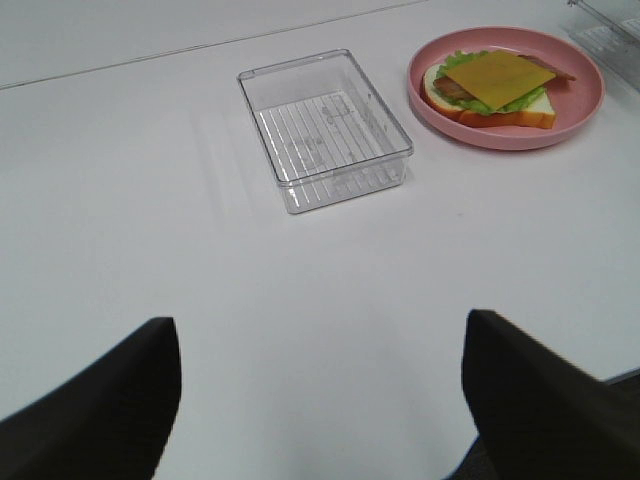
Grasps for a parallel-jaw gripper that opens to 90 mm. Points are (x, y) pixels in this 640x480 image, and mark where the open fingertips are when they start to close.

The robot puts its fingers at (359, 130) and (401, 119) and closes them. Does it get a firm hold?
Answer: Yes

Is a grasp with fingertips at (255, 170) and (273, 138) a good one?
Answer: No

